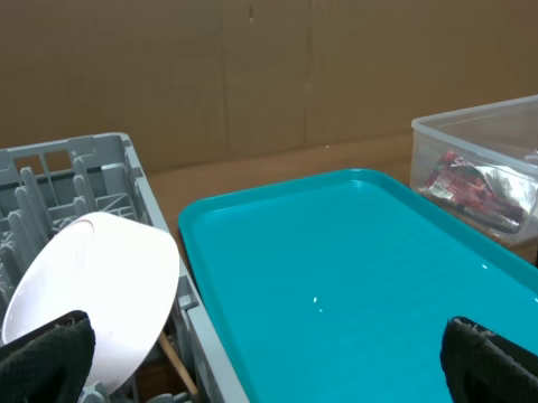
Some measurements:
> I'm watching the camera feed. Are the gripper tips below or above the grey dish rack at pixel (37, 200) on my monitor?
below
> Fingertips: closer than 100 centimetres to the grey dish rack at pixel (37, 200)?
yes
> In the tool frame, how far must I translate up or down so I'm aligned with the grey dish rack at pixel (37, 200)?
down by 10.8 centimetres
